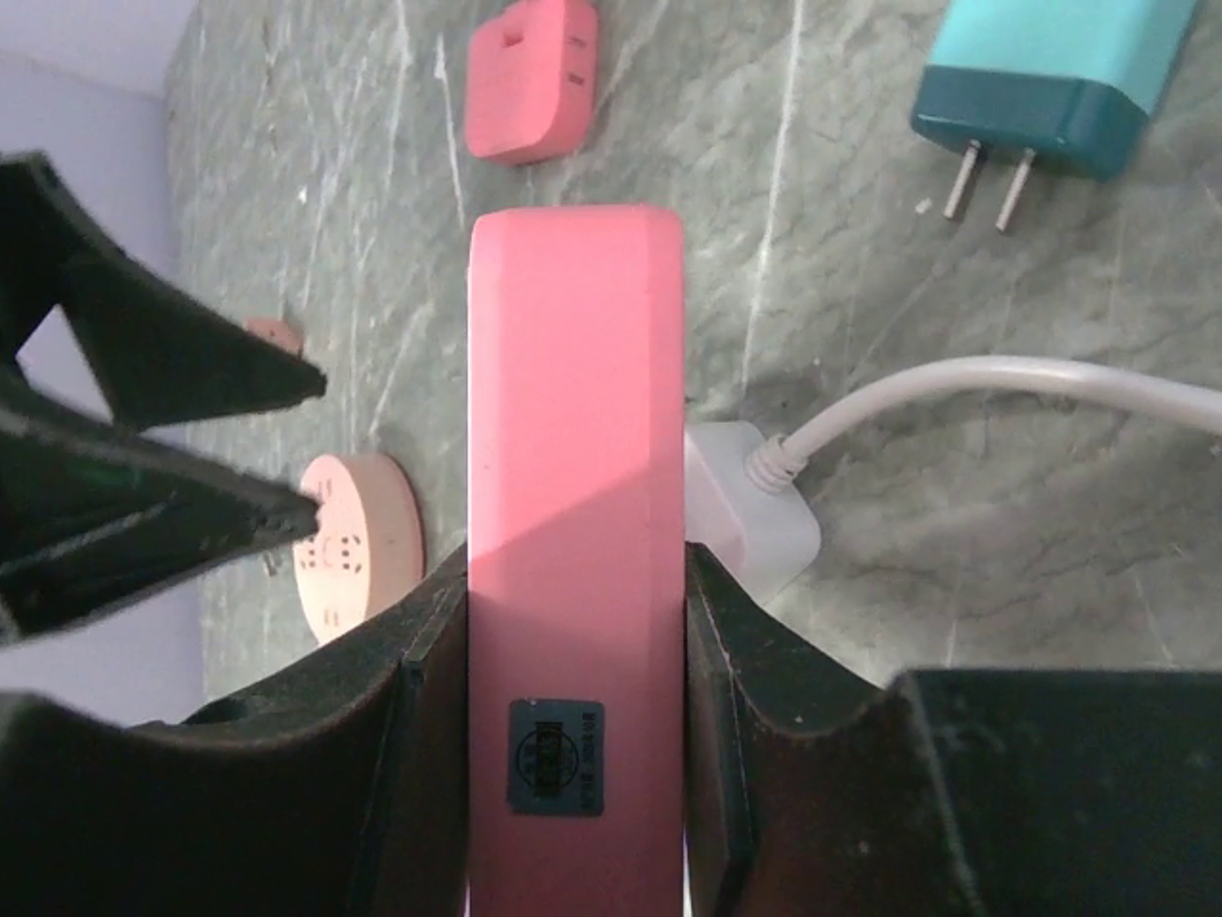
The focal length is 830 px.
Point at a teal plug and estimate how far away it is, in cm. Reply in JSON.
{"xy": [1051, 67], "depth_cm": 15.6}
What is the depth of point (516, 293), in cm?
11.7
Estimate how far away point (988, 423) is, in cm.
19.4
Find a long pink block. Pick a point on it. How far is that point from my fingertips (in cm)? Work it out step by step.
Where the fingertips would meet: pixel (591, 559), depth: about 14.9 cm
Long pink block: pixel (571, 266), depth: about 11.7 cm
Ahead = object depth - fingertip depth = 11.7 - 14.9 = -3.2 cm
Right of the fingertips: about -0.2 cm
Down from the fingertips: about -4.5 cm
Straight-line distance = sqrt(ahead^2 + right^2 + down^2) = sqrt((-3.2)^2 + (-0.2)^2 + (-4.5)^2) = 5.5 cm
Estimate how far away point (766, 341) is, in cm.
24.4
